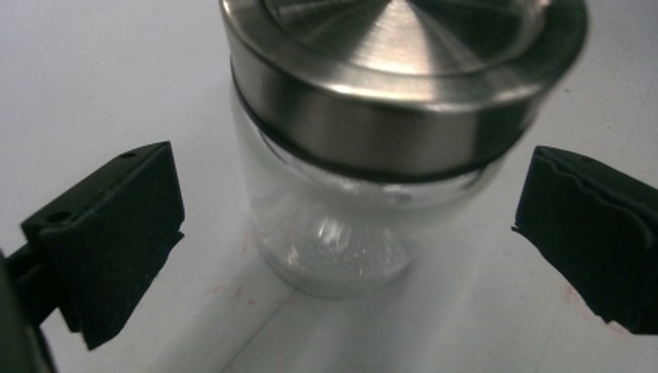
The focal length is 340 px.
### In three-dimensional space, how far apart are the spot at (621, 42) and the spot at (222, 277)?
341 mm

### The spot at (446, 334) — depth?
135 mm

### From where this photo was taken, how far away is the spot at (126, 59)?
198 mm

